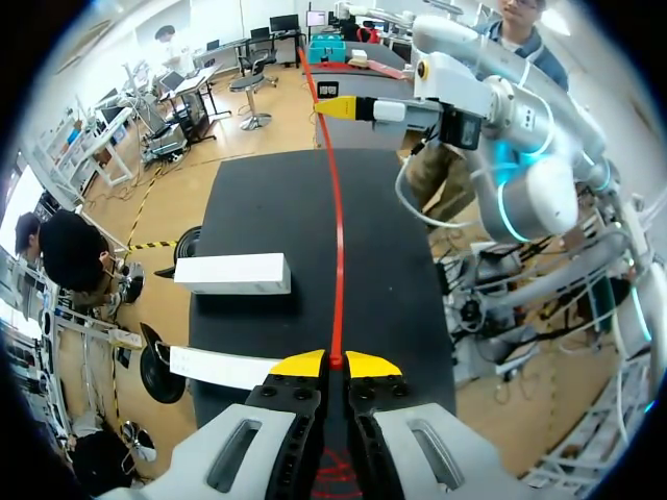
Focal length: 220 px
What distance is there between the point at [415, 203] and the point at [373, 144] (m)?
Answer:
1.392
In terms of distance from the camera, does the point at [373, 144] exceed the point at [415, 203]? (yes/no)
Answer:
Yes.
which of the point at [394, 192] and the point at [195, 221] does the camera see from farther away
Answer:
point at [195, 221]
Based on this photo, what's the distance between the point at [360, 218] and the point at [156, 219] (m)?
Answer:
1.959
Please determine how far apart the point at [195, 221] and the point at [222, 201] are. Give it in m.
Answer:
1.163
Quick one: depth of the point at [222, 201] (m)?
Answer:
0.643
how much further is the point at [156, 219] than the point at [360, 218] from the cam
Give it in m.
Answer:
0.868
